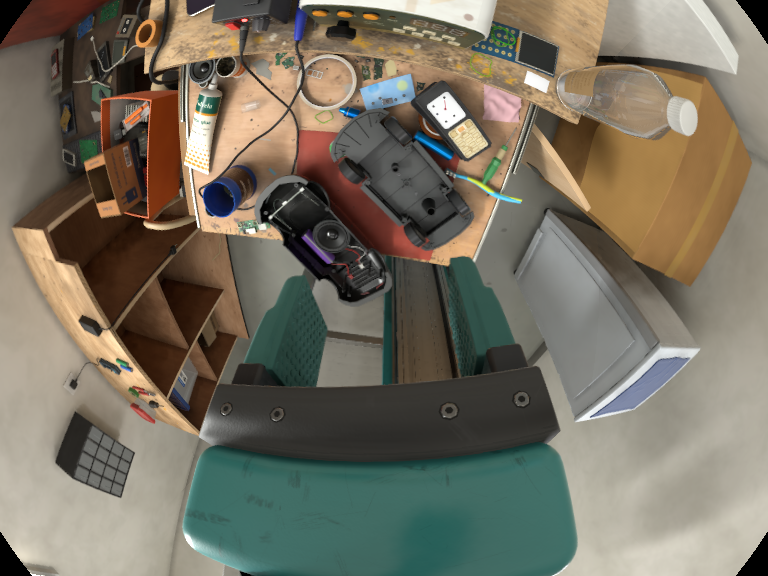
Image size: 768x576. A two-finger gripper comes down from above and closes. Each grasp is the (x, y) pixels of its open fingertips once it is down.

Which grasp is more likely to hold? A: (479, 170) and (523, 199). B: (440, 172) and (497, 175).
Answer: A

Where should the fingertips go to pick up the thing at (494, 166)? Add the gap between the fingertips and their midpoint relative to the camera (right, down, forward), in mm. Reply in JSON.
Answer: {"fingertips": [[479, 196], [497, 176]], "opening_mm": 43, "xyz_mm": [156, -151, 369]}

